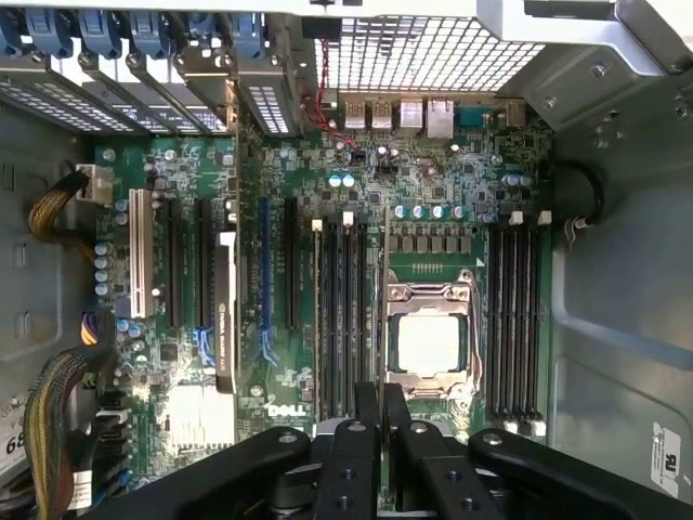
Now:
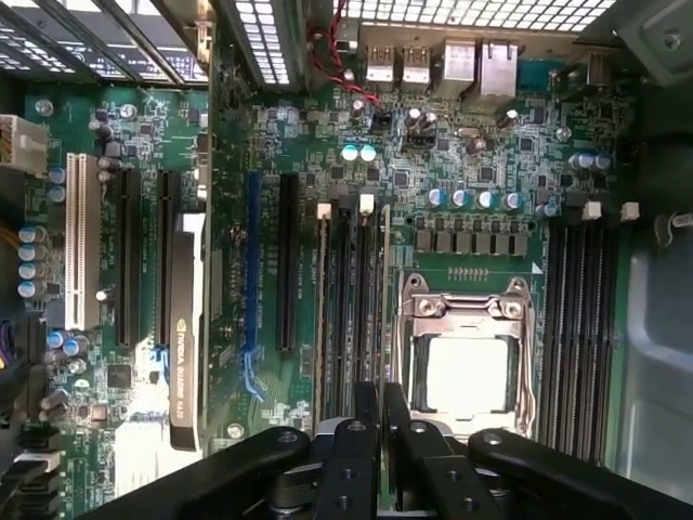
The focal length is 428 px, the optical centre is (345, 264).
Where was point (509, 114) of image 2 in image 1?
[453, 148]
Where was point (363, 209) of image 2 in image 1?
[345, 223]
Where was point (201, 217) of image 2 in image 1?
[233, 234]
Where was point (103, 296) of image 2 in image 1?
[157, 292]
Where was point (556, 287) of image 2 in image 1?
[494, 276]
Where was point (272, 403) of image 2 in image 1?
[283, 369]
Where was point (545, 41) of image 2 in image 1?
[473, 97]
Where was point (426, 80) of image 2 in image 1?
[389, 126]
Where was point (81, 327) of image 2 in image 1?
[143, 316]
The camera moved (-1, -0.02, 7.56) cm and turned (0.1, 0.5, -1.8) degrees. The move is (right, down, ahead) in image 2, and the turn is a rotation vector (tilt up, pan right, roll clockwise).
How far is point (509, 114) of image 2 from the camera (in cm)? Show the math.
Same point in image 1: (453, 148)
Lens distortion: small
Without the rotation = (453, 148) rotated by (-0.1, -0.5, 1.8) degrees = (453, 152)
Parallax in x = 453 - 509 = -56 px
Pixels from centre = 453 - 345 = 108 px
Depth = (focal length * move right - pixels from centre * move ahead) / parallax = (428 * (-1) - 108 * 7.56) / (-56) = (-428 - 816.48) / (-56) = -1244.48 / (-56) = 22.2 cm
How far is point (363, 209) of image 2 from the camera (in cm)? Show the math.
Same point in image 1: (345, 223)
Lens distortion: small
Without the rotation = (345, 223) rotated by (-0.1, -0.5, 1.8) degrees = (343, 224)
Parallax in x = 343 - 363 = -20 px
Pixels from centre = 343 - 345 = -2 px
Depth = (focal length * move right - pixels from centre * move ahead) / parallax = (428 * (-1) - (-2) * 7.56) / (-20) = (-428 - (-15.12)) / (-20) = -412.88 / (-20) = 20.6 cm
